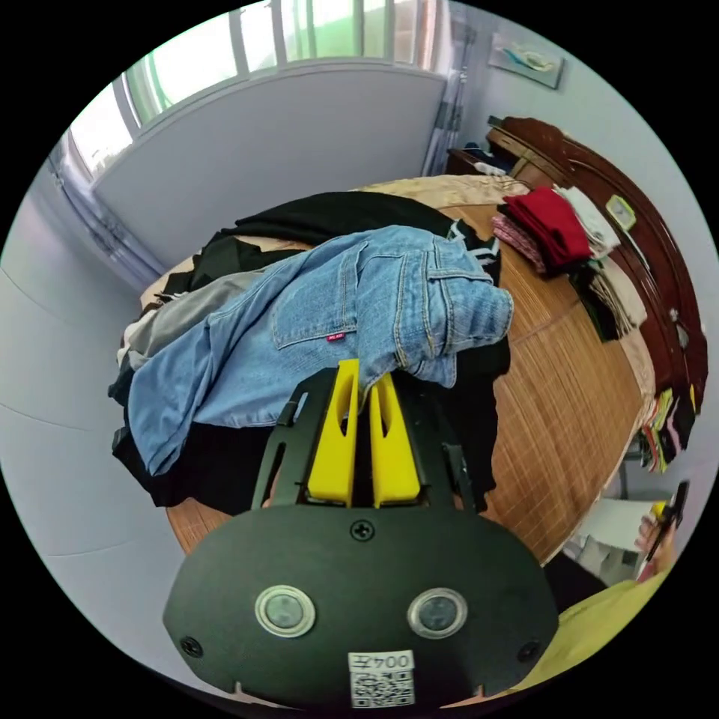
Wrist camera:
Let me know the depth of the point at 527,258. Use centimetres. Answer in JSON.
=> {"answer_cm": 60.8}
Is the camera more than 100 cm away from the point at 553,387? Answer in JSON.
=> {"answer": false}
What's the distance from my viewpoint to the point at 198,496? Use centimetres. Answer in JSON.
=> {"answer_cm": 34.5}
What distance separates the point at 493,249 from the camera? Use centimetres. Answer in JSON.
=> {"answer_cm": 36.8}
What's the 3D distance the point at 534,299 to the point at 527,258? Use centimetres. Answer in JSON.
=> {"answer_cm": 21.5}
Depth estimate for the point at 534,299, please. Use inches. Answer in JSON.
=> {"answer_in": 21.8}
